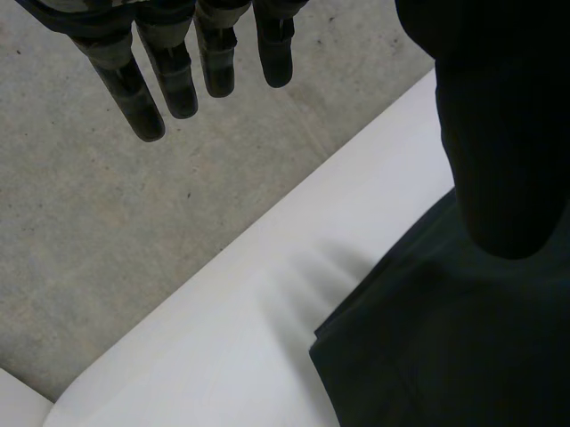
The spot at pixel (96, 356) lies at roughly 536 mm from the camera.
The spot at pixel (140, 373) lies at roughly 415 mm from the camera.
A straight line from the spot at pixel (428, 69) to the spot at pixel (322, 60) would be 197 mm long.
